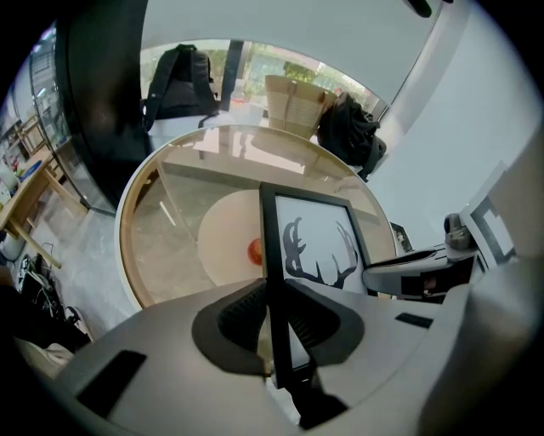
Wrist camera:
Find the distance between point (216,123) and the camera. ~47.7 cm
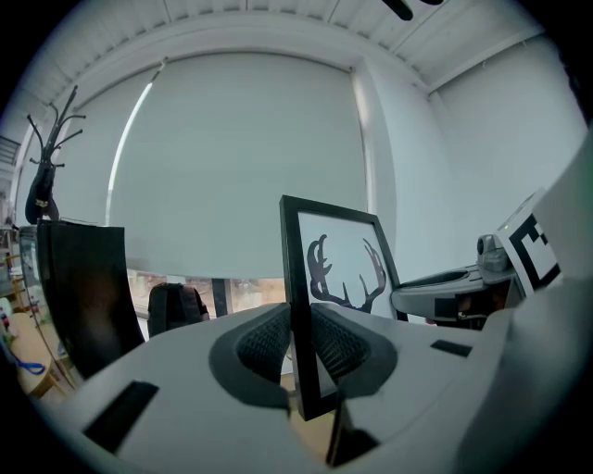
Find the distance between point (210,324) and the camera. ~6.5 cm
